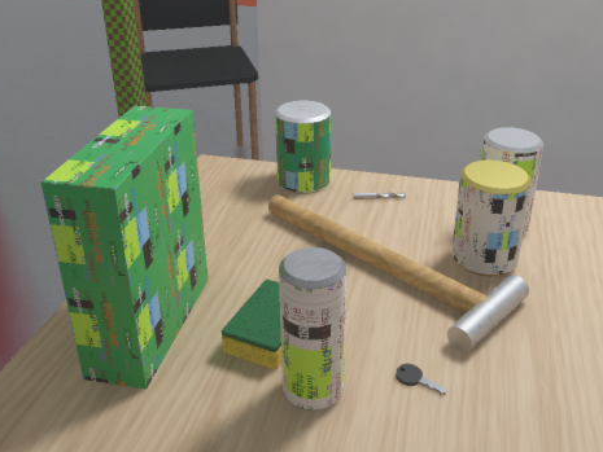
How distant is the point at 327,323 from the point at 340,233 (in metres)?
0.251

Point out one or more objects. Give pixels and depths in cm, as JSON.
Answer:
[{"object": "hammer", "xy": [415, 275], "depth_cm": 69.0}, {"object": "can", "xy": [302, 146], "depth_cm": 84.4}, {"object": "key", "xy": [415, 377], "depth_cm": 59.0}]

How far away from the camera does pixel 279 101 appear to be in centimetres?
127.9

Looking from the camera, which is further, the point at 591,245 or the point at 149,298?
the point at 591,245

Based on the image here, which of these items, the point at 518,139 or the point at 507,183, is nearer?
the point at 507,183

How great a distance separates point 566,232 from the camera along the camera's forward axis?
0.794 m

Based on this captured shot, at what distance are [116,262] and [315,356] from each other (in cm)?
17.4

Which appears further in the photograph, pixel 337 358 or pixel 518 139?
pixel 518 139

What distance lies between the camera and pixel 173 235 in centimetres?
60.5

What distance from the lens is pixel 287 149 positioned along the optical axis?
85.3cm

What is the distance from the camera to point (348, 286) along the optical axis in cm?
70.9

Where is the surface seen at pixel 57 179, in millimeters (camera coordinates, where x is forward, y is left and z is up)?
(496, 185, 36)

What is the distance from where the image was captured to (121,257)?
0.515 meters

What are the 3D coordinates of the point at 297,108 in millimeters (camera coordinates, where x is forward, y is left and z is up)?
(859, 5, 157)

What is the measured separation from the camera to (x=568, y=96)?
3.709ft

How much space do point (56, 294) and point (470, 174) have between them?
1641mm

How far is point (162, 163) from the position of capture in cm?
56.3

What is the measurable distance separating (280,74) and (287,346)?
2.665ft
